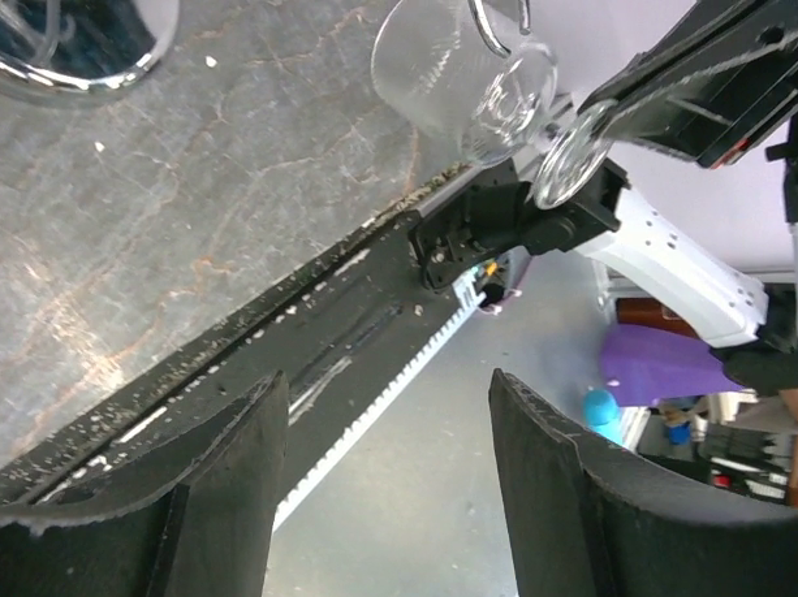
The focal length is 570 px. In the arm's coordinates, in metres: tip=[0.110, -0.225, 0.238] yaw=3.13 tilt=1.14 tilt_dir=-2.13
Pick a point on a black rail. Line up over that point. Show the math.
Black rail: pixel (266, 338)
Spot straight below the gripper: (71, 351)
Gap right in the picture ≈ 0.127 m
Gap up in the picture ≈ 0.003 m
Picture right, in the arm's axes = (cos(yaw), sin(yaw)) = (cos(3.13), sin(3.13)) = (-1.000, 0.012)
Picture up, in the arm's axes = (-sin(yaw), cos(yaw)) = (-0.012, -1.000)
Move = gap right × picture right + gap up × picture up = 0.127 × (-1.000, 0.012) + 0.003 × (-0.012, -1.000) = (-0.127, -0.001) m
Goal = tip + move = (0.110, -0.225) + (-0.127, -0.001) = (-0.017, -0.226) m
Length of the move = √((-0.127)² + (-0.001)²) = 0.127 m
Already lined up (within 0.02 m)? 0.127 ≥ 0.02, so no
